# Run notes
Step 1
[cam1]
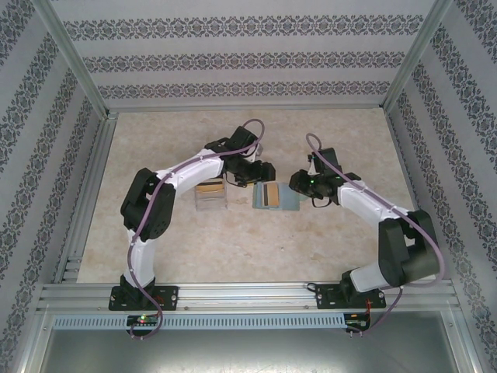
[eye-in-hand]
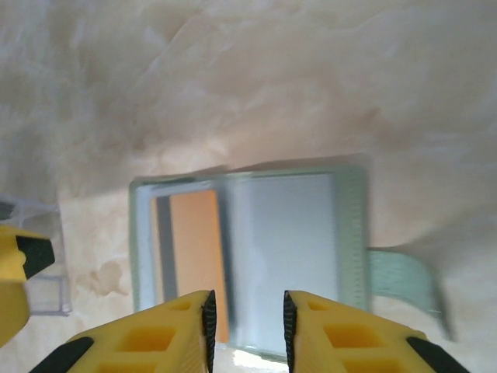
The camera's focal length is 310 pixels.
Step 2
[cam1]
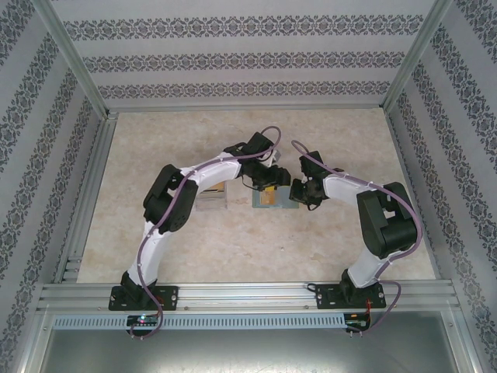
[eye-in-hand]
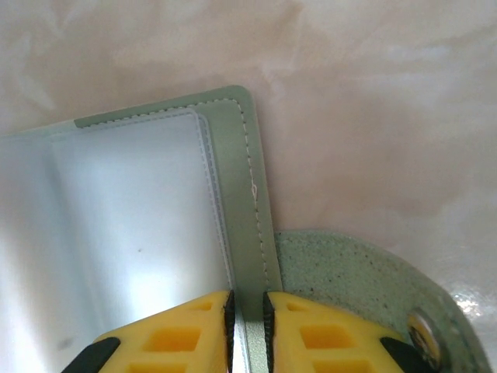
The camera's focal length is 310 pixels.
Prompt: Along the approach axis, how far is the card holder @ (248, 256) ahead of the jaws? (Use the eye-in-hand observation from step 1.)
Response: 7 cm

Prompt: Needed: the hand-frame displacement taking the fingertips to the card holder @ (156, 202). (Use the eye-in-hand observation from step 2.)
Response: left: 3 cm / up: 3 cm / forward: 1 cm

